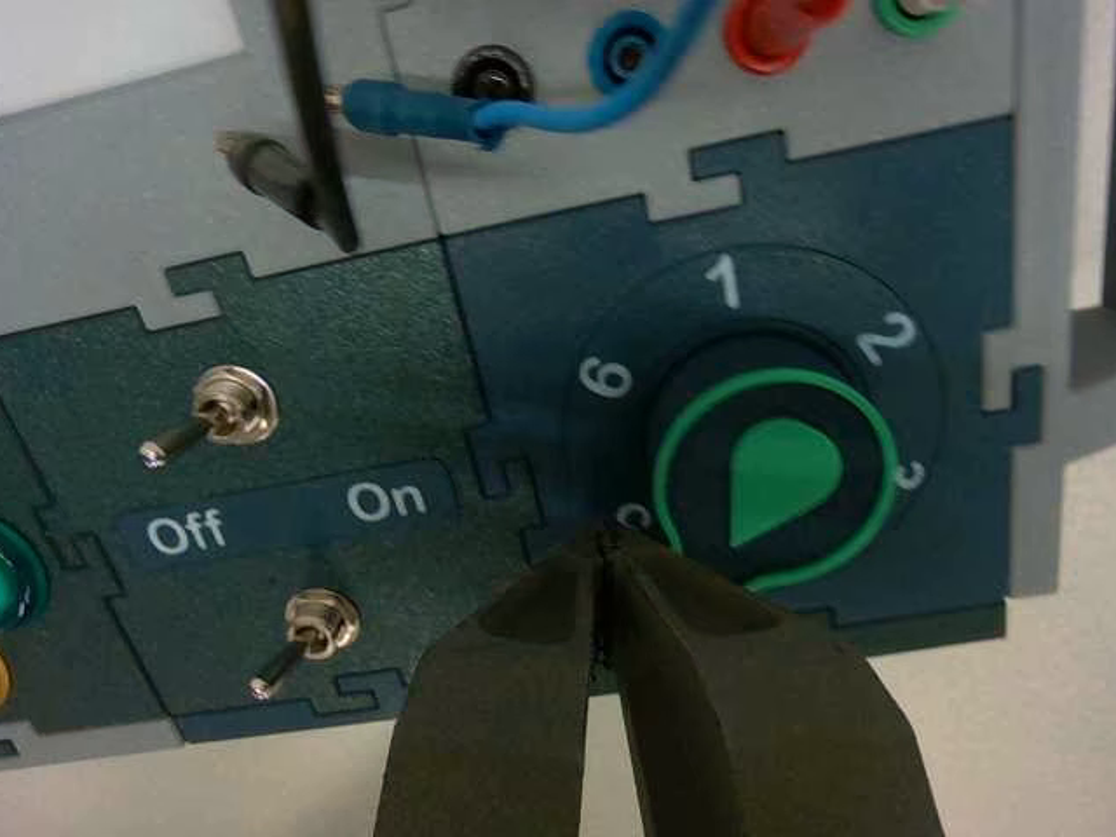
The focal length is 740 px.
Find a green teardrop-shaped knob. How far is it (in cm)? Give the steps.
Location: (780, 485)
Opposite edges: (731, 494), (834, 442)
Apparent span = √((834 - 731)² + (494 - 442)²) = 115 px
True span ≈ 1.9 cm
Depth = focal length × true span / apparent span = 740 × 1.9 / 115 = 12.2 cm
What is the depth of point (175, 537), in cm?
16.1
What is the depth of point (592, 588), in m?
0.106
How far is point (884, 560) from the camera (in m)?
0.153
